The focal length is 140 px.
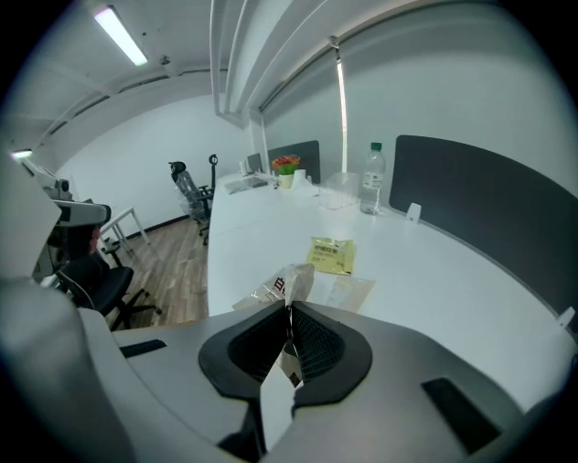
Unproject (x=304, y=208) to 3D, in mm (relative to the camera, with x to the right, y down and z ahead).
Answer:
(56, -87, 508)

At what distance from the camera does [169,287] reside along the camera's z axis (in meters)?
1.118

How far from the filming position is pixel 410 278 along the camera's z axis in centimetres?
19.1

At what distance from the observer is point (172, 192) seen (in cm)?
240.8

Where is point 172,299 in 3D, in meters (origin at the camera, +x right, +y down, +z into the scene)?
(-1.102, 0.636, 0.995)

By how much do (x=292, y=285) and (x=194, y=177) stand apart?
10.906 feet

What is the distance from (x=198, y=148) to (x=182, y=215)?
1495 mm

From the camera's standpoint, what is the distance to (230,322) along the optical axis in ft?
0.221

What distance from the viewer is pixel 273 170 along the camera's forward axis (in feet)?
4.181

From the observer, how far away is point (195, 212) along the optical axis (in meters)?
1.592

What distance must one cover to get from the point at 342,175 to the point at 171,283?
70.79 inches

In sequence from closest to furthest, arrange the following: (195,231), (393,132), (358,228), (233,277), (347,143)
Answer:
(233,277) < (358,228) < (393,132) < (347,143) < (195,231)

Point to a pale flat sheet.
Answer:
(352,292)

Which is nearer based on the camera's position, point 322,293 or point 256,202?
point 322,293

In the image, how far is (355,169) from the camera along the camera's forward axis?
2.691 ft

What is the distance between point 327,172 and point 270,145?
1.419 meters

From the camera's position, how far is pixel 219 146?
246.4cm

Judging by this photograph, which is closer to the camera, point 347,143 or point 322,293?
point 322,293
